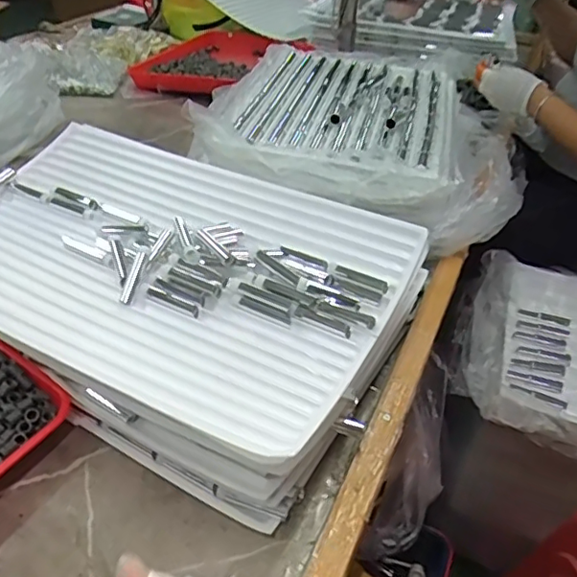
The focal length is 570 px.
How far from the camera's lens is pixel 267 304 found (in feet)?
1.76

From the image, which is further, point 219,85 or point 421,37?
point 421,37

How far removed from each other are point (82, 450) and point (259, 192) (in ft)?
1.11

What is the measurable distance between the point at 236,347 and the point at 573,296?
72.4cm

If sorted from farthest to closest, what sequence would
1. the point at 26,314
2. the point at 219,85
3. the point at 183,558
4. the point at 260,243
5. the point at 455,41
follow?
the point at 455,41 → the point at 219,85 → the point at 260,243 → the point at 26,314 → the point at 183,558

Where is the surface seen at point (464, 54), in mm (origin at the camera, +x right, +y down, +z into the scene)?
(397, -529, 1283)

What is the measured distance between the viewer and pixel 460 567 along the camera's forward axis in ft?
3.55

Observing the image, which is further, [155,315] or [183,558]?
[155,315]

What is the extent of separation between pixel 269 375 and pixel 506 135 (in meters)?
0.82

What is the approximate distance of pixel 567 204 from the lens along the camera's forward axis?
3.531 ft

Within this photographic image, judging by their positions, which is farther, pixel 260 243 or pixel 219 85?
pixel 219 85

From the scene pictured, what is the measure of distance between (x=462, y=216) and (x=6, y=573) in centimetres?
61.9

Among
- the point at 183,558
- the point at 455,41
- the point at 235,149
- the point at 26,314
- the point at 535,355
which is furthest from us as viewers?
the point at 455,41

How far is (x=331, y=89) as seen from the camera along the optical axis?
93.7cm

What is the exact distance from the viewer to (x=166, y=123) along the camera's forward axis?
1113mm

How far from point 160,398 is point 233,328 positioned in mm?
112

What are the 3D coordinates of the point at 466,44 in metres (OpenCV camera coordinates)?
(0.415, -0.569, 1.326)

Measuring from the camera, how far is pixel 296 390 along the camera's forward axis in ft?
1.52

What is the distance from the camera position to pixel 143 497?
0.48 metres

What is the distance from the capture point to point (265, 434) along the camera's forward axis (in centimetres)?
41.5

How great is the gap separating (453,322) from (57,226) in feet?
2.20

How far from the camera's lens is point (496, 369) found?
0.85 meters

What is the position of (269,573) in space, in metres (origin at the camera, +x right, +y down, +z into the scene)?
(-0.015, 0.223, 0.445)
